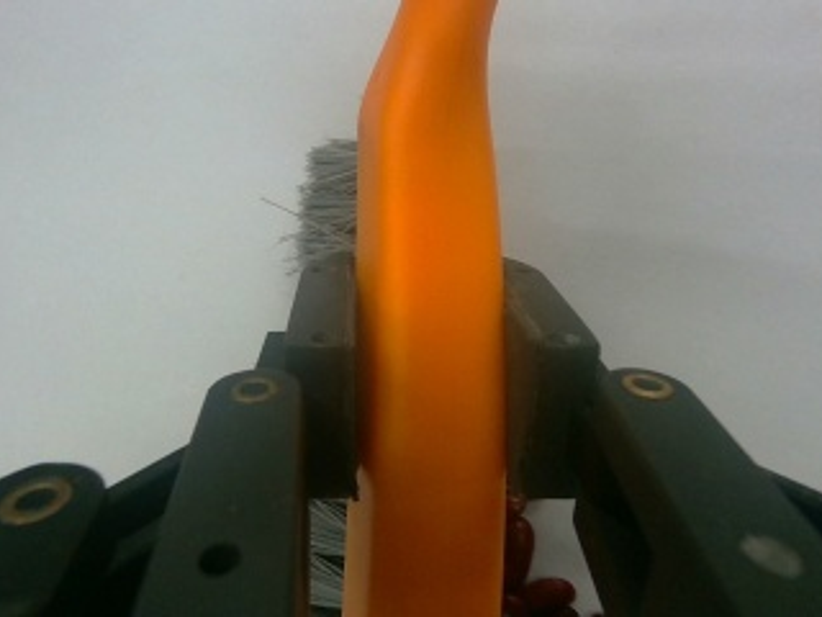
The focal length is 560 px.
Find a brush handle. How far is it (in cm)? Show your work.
Pixel: (425, 515)
Edge pixels: (359, 306), (500, 311)
Size in pixels = √((500 - 359)² + (311 - 306)²) = 141 px
Actual size ≈ 2.2 cm
Depth = focal length · actual size / size in pixels = 560 · 2.2 / 141 = 8.7 cm
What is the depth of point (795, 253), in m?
0.124
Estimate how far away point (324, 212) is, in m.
0.161
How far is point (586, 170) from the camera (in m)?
0.144
